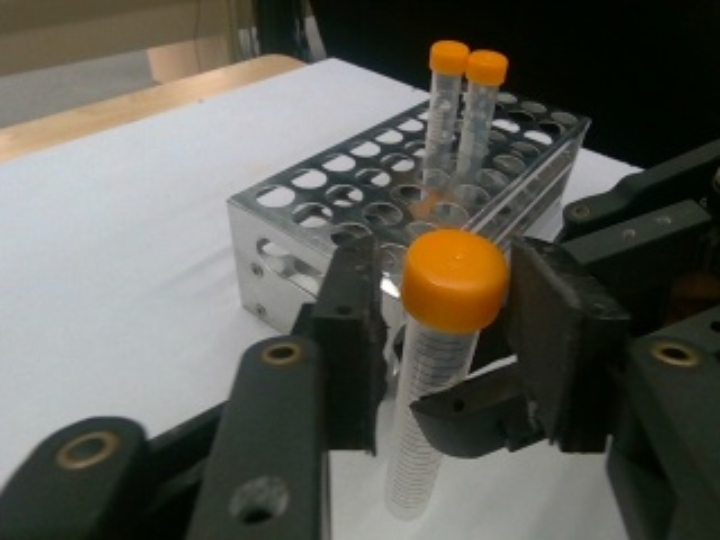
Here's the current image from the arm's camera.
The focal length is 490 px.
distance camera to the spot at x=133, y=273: 30.0 centimeters
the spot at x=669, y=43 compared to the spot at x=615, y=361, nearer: The spot at x=615, y=361
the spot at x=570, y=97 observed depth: 101.2 centimeters
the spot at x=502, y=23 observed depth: 104.4 centimeters
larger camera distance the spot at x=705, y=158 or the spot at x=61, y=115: The spot at x=61, y=115
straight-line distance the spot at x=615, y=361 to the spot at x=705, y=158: 9.7 centimeters
